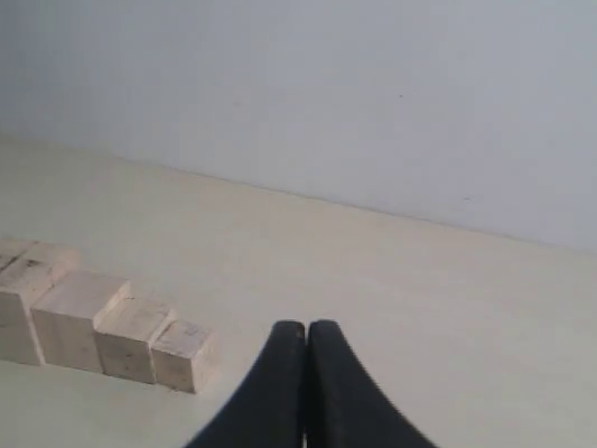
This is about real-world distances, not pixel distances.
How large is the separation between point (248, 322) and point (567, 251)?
402 millimetres

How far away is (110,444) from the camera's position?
17.06 inches

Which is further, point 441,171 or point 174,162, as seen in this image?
point 174,162

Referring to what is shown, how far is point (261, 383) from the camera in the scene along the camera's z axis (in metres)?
0.090

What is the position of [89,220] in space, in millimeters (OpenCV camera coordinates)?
(-274, -5, 727)

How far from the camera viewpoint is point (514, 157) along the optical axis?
2.161 ft

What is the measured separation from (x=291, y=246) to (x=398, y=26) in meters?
0.289

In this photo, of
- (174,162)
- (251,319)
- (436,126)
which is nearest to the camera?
(251,319)

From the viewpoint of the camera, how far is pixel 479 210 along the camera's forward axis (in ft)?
2.317

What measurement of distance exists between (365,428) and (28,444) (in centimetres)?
43.8

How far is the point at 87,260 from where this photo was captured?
2.119 ft

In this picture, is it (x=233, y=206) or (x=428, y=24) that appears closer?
(x=428, y=24)

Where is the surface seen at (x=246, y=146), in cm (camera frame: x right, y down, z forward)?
(-7.5, -11.3, 79.9)

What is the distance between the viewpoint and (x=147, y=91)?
2.688ft

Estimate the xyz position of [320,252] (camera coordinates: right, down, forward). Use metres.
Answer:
(0.027, 0.034, 0.666)

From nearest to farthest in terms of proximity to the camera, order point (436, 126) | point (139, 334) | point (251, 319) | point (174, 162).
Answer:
point (139, 334) < point (251, 319) < point (436, 126) < point (174, 162)

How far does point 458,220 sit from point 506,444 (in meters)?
0.343

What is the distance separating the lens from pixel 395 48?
2.136ft

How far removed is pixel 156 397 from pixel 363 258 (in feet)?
0.950

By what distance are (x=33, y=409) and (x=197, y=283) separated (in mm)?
200

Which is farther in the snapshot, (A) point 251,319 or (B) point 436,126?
(B) point 436,126

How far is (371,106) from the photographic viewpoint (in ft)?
2.287

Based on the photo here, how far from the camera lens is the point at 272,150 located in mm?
786
